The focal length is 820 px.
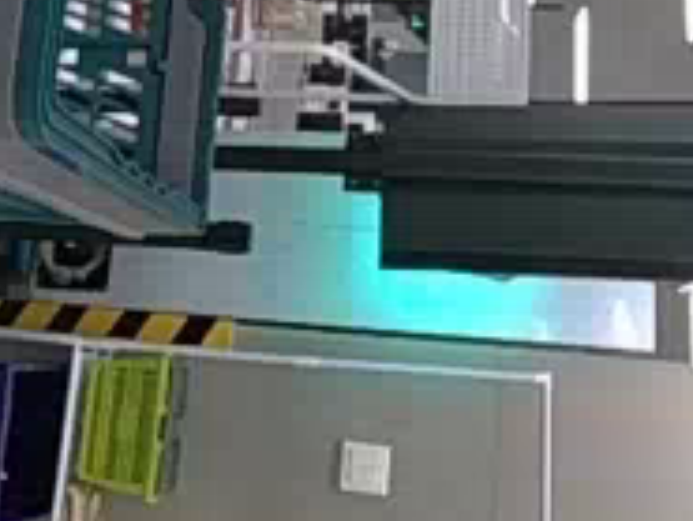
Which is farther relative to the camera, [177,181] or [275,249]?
[275,249]

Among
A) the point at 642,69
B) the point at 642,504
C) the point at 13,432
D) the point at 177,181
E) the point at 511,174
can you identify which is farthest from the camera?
the point at 642,69

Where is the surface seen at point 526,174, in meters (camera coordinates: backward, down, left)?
(-1.524, -0.157, -0.312)

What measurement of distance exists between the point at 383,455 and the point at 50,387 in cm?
88.3

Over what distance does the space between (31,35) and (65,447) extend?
172.4 cm

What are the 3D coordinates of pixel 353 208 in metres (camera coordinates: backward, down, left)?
(-2.320, -0.149, -0.012)

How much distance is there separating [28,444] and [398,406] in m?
0.962

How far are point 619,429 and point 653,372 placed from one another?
163 mm

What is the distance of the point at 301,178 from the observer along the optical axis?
2.338 metres

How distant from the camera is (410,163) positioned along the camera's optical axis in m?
1.524

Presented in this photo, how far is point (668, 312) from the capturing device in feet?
10.869

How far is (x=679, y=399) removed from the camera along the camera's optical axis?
219.7 cm

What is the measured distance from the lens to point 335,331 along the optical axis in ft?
7.457

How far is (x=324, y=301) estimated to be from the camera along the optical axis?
7.510 feet

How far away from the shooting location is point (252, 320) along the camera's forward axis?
2.293 meters

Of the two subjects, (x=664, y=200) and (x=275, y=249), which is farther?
(x=275, y=249)

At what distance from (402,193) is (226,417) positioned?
3.182 ft

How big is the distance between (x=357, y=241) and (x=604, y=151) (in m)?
0.893

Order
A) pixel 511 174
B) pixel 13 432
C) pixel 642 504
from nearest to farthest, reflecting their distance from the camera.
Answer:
1. pixel 511 174
2. pixel 13 432
3. pixel 642 504

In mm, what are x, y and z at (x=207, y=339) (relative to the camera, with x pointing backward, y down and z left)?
(-2253, 218, 390)

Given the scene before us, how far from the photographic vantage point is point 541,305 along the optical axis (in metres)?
2.280

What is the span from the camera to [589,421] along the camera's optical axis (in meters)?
2.200

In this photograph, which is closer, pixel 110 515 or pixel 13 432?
pixel 13 432
